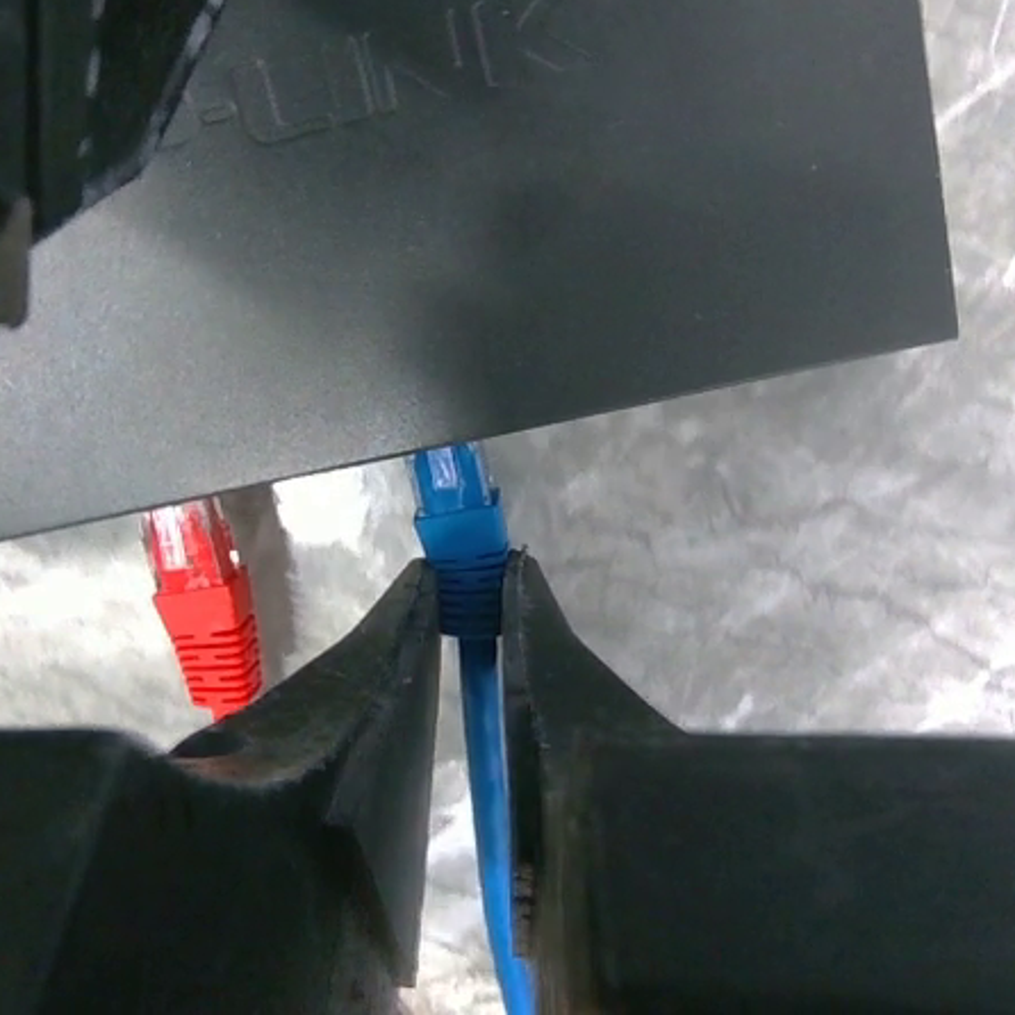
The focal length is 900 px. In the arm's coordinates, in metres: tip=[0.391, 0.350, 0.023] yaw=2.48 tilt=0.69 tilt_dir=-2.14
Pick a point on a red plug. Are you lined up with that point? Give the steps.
Red plug: pixel (203, 592)
Where the gripper would land if lowered straight down: (469, 574)
Error right in the image ≈ -0.042 m
Error up in the image ≈ -0.001 m
Image right, in the arm's axes = (cos(yaw), sin(yaw)) = (cos(2.48), sin(2.48)) = (-0.789, 0.614)
Image up, in the arm's axes = (-sin(yaw), cos(yaw)) = (-0.614, -0.789)
Move = error right · image right + error up · image up = -0.042 · (-0.789, 0.614) + (-0.001) · (-0.614, -0.789) = (0.034, -0.025) m
New position = tip + move = (0.391, 0.350) + (0.034, -0.025) = (0.425, 0.325) m
Length of the move = √(0.034² + (-0.025)²) = 0.042 m
Lined up (within 0.02 m)? 0.042 ≥ 0.02, so no
